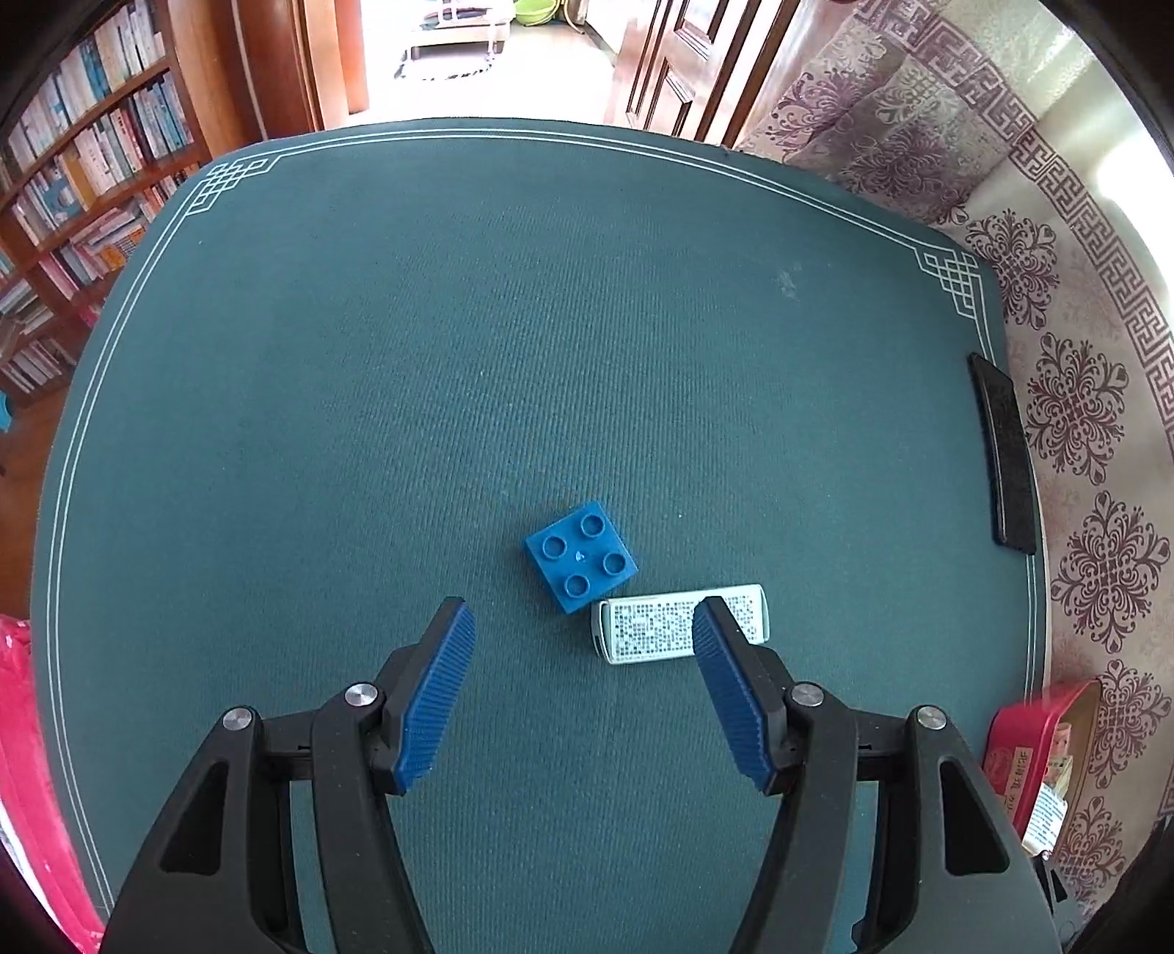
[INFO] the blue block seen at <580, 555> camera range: 6.2in
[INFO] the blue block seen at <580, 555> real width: 1.2in
